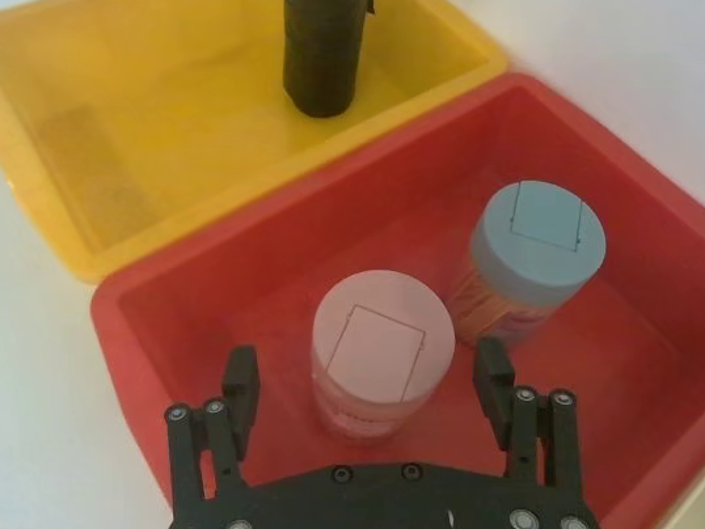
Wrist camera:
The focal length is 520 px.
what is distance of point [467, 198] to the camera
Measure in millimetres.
299 millimetres.

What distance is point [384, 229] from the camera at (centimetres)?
28.4 centimetres.

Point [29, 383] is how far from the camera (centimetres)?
24.0 centimetres.

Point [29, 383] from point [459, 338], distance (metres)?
0.206 metres.

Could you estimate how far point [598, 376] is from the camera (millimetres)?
255 millimetres.

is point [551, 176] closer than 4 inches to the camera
Nope.

